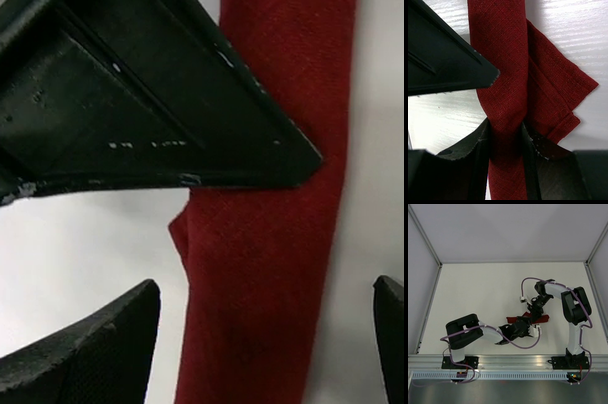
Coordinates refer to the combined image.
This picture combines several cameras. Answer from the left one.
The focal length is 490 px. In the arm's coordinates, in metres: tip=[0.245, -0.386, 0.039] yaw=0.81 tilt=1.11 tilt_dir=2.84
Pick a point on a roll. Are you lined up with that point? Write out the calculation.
Roll: pixel (262, 300)
Spot straight below the gripper: (262, 288)
Gap right in the picture ≈ -0.002 m
Gap up in the picture ≈ -0.004 m
Picture right, in the arm's axes = (cos(yaw), sin(yaw)) = (cos(0.81), sin(0.81)) = (0.689, 0.724)
Picture up, in the arm's axes = (-sin(yaw), cos(yaw)) = (-0.724, 0.689)
Move = gap right × picture right + gap up × picture up = -0.002 × (0.689, 0.724) + (-0.004) × (-0.724, 0.689) = (0.002, -0.004) m
Goal = tip + move = (0.245, -0.386) + (0.002, -0.004) = (0.247, -0.390) m
Distance to move = √(0.002² + (-0.004)²) = 0.004 m
Lined up (within 0.02 m)? 0.004 < 0.02, so yes
